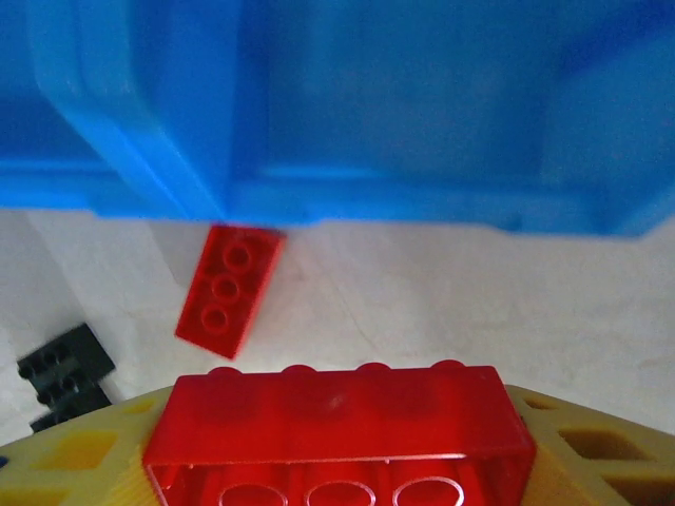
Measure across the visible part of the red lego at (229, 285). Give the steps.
True size ≈ 3.2 cm
Endpoints: (196, 272), (261, 298)
Size in the image = √((261 - 196)² + (298 - 272)²) = 70 px
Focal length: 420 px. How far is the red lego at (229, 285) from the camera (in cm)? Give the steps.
Depth = focal length × true size / size in the image = 420 × 3.2 / 70 = 19.2 cm
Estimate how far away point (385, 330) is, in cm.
21.0
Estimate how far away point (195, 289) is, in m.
0.19
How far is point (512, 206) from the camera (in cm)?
13.9
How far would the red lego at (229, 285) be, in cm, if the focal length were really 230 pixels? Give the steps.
Depth = focal length × true size / size in the image = 230 × 3.2 / 70 = 10.5 cm
